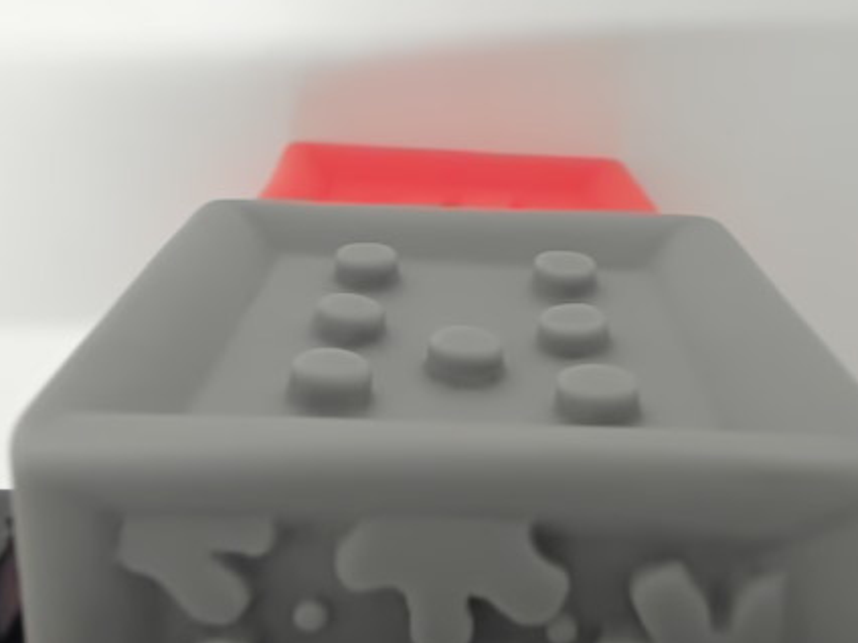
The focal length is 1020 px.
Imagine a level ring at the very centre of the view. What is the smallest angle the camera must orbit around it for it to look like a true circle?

21°

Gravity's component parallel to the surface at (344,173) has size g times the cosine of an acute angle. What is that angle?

10°

